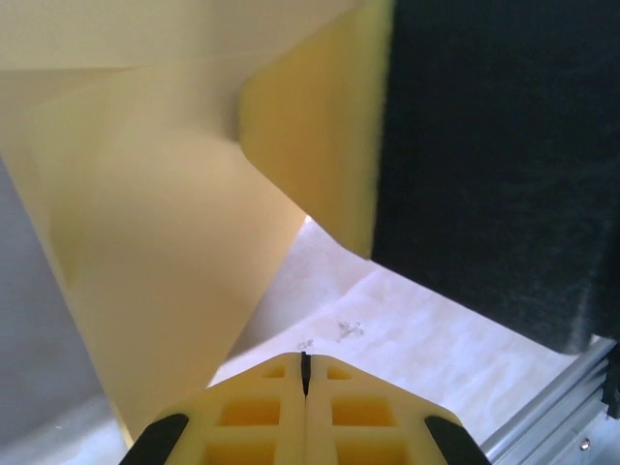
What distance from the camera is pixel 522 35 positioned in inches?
1.57

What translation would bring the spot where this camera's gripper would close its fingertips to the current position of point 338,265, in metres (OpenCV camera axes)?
(0.009, -0.026, 0.016)

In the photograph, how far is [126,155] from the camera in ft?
0.243

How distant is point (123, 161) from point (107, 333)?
3.8cm

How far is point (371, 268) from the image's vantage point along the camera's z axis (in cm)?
11.7

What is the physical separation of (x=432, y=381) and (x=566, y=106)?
137 mm

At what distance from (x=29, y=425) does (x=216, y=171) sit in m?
0.068

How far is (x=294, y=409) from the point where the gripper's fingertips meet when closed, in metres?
0.028

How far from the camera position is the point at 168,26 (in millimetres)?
70

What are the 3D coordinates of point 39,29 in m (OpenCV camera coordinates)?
(-0.043, -0.034, 0.062)

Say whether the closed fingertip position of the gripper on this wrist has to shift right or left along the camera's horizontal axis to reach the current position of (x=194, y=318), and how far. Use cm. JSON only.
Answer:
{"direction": "left", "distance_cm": 2.7}

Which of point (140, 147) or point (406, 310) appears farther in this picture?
point (406, 310)

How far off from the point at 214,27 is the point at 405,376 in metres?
0.129

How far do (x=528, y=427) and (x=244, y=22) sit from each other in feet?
0.848

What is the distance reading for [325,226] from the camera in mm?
61

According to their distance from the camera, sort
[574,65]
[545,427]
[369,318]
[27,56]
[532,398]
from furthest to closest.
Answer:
[545,427] > [532,398] > [369,318] > [27,56] > [574,65]

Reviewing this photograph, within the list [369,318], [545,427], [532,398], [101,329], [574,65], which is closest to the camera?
[574,65]

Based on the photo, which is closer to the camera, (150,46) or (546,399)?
(150,46)

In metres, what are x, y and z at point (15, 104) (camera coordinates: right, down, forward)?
(-0.048, -0.022, 0.063)

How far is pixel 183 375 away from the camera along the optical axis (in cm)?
9.6

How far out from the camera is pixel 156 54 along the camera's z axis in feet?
0.233

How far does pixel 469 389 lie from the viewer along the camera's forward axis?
0.562ft

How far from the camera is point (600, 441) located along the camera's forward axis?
0.291 m

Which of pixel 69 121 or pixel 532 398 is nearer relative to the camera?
pixel 69 121

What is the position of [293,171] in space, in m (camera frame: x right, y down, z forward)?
(-0.002, -0.011, 0.066)

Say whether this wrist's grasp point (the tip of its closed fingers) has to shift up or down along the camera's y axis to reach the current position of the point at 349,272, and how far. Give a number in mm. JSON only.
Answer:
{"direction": "up", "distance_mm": 23}
